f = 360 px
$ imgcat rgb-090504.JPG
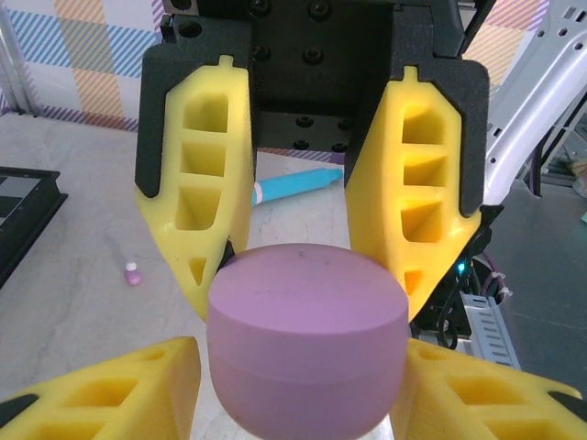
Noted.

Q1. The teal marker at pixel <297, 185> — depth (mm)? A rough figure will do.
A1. 571

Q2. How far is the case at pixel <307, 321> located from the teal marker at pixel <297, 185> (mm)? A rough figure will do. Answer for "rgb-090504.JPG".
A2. 514

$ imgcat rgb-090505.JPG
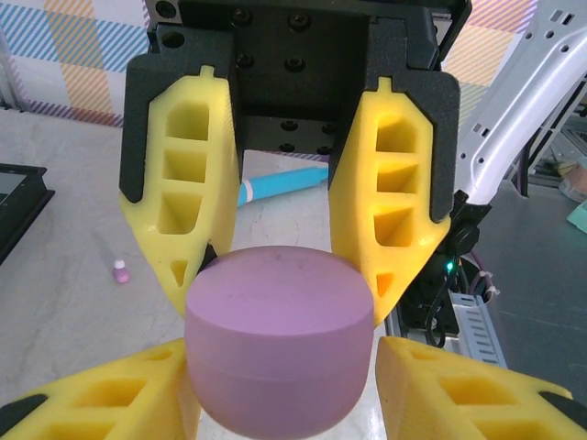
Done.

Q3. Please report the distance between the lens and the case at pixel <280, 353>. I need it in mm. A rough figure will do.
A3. 61

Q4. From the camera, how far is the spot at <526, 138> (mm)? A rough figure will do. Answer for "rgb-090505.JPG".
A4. 347

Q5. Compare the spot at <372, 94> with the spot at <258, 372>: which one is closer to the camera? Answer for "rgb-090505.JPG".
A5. spot at <258, 372>

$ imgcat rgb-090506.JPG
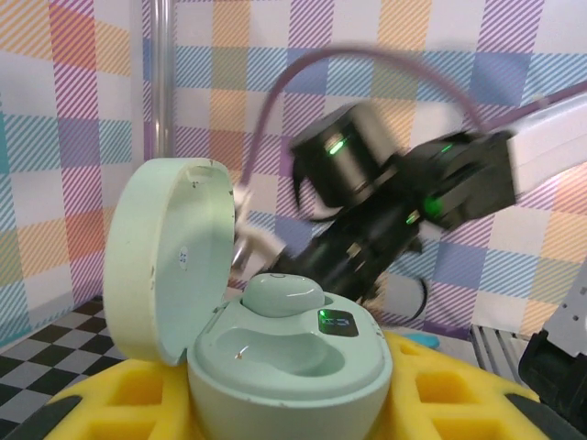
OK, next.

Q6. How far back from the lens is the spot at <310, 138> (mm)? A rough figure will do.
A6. 247

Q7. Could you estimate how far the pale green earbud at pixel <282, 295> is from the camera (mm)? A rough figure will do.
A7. 81

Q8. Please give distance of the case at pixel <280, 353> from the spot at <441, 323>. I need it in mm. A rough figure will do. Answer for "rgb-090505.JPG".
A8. 418

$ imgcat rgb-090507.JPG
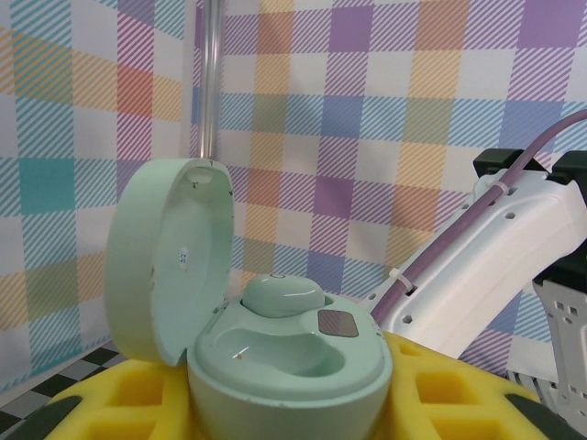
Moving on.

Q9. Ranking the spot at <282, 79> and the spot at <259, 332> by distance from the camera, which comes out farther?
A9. spot at <282, 79>

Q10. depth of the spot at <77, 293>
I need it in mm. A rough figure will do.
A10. 655

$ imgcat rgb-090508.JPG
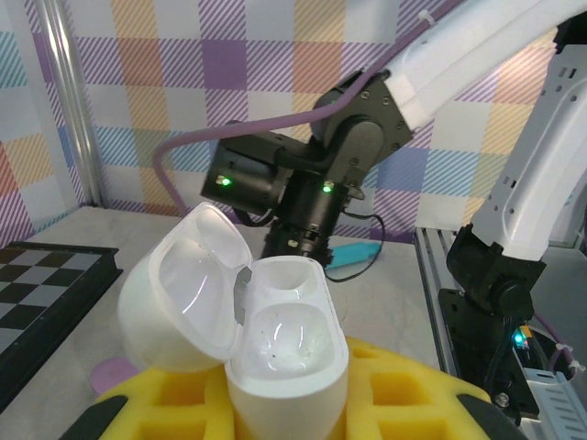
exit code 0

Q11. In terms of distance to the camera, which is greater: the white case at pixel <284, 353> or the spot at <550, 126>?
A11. spot at <550, 126>

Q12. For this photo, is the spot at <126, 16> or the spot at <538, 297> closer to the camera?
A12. spot at <538, 297>

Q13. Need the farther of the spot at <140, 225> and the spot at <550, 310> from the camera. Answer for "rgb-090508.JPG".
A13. spot at <140, 225>

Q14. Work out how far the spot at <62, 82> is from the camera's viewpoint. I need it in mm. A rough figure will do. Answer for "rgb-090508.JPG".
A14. 726

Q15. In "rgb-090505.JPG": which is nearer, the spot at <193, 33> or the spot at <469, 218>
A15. spot at <193, 33>

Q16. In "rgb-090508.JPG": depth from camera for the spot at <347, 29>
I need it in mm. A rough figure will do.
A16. 614

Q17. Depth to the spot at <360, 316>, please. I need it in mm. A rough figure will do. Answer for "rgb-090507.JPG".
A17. 83

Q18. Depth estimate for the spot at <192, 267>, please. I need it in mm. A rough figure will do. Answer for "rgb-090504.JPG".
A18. 85

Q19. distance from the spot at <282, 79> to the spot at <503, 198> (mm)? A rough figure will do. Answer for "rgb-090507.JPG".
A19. 685

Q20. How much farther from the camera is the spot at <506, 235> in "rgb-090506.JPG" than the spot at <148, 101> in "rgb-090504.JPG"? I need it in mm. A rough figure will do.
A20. 593

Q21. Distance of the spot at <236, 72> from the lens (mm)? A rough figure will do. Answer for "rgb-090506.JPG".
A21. 782

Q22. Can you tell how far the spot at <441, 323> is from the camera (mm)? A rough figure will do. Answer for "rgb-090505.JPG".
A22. 424

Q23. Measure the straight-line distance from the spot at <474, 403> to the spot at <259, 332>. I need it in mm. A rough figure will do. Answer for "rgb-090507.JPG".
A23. 41

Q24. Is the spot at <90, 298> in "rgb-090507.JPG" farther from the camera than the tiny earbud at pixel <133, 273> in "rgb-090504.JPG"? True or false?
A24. true

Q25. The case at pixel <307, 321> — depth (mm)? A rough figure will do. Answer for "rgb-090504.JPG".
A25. 63

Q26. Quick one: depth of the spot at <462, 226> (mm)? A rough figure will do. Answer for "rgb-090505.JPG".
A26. 403

